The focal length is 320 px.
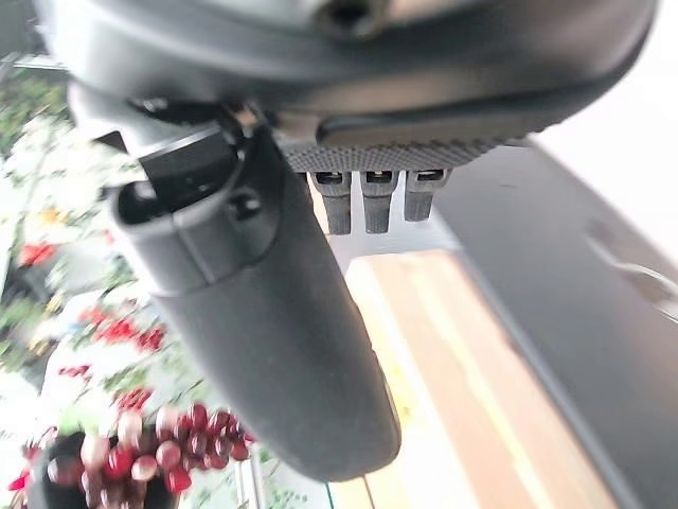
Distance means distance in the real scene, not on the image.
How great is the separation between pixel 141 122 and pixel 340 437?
80 mm

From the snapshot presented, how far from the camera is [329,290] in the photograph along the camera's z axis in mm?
68

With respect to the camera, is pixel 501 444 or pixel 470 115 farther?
pixel 501 444

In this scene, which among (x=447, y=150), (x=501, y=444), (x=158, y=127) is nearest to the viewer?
(x=158, y=127)

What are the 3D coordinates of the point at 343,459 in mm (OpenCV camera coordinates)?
(2, 53, 86)

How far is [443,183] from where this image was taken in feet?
0.417

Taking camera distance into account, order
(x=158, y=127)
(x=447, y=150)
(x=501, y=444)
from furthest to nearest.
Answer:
(x=501, y=444) → (x=447, y=150) → (x=158, y=127)

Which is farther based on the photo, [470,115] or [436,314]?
[436,314]

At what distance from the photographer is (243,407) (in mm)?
70

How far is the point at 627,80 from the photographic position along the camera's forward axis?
0.526 m

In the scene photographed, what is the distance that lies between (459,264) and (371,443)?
353 mm

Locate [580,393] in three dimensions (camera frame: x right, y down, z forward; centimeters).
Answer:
(23.5, 12.6, 30.2)

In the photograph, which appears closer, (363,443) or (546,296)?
(363,443)

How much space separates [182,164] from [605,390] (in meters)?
0.410

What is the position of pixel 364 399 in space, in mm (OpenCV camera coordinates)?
(7, 35, 81)

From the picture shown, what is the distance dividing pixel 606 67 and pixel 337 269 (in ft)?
0.185

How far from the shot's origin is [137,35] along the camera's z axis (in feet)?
0.124

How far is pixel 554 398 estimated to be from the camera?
0.310 meters

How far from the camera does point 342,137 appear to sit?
6.0cm

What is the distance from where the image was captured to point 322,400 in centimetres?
7.4

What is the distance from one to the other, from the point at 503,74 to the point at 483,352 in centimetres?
33.6

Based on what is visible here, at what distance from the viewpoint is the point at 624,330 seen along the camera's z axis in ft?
1.180

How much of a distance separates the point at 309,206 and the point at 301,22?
3.1cm
